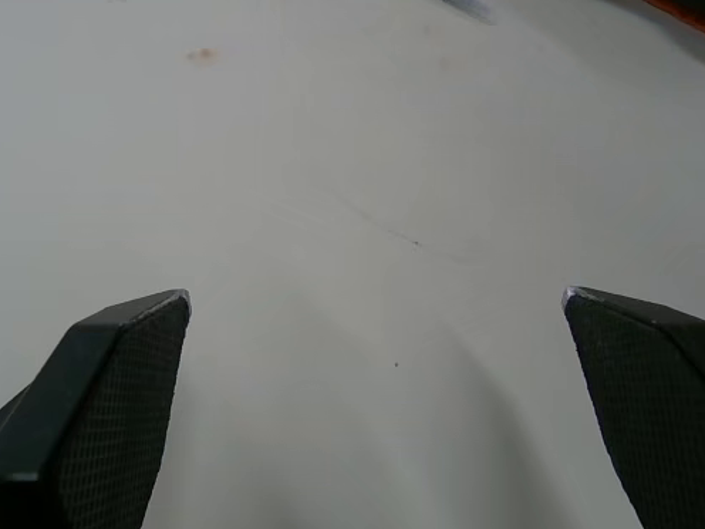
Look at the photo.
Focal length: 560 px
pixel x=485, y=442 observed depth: 5.0 inches
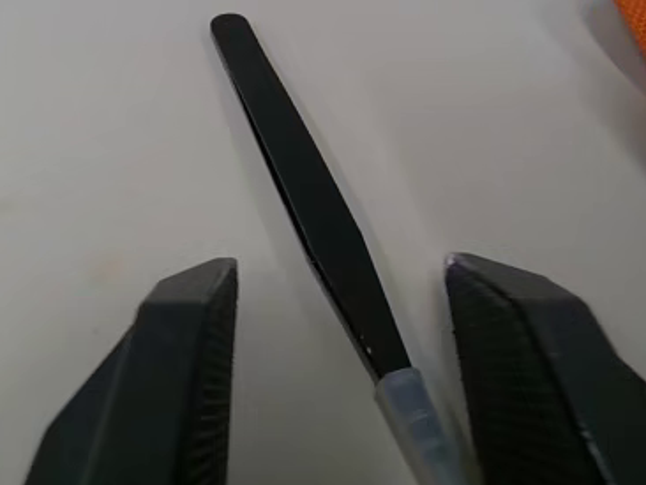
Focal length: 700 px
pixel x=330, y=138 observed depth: 4.7 inches
